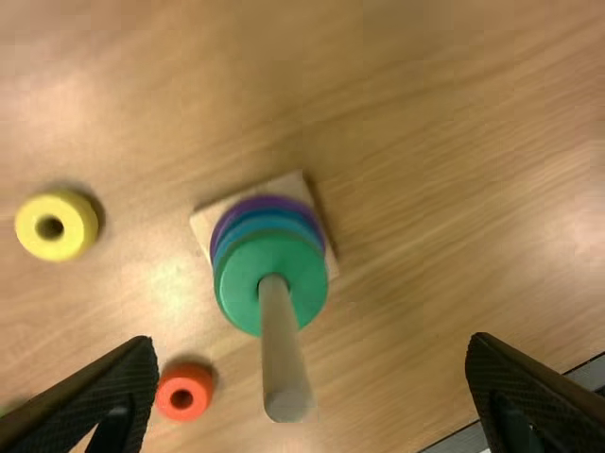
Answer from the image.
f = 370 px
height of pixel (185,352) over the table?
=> Measured up from the table, pixel (185,352) is at 0.0 inches.
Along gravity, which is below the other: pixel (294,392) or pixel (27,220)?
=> The one that's lower is pixel (27,220).
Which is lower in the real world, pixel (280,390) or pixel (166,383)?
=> Of pixel (280,390) and pixel (166,383), pixel (166,383) is lower.
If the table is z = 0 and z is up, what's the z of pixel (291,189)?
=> Relative to the table, the height of pixel (291,189) is 0.8 inches.
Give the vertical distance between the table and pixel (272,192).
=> Measured up from the table, pixel (272,192) is at 0.9 inches.
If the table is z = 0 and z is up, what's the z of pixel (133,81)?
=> Measured up from the table, pixel (133,81) is at 0.0 inches.
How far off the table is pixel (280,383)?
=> Measured up from the table, pixel (280,383) is at 7.2 inches.
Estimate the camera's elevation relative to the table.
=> The lens's height over the table is 10.9 inches.
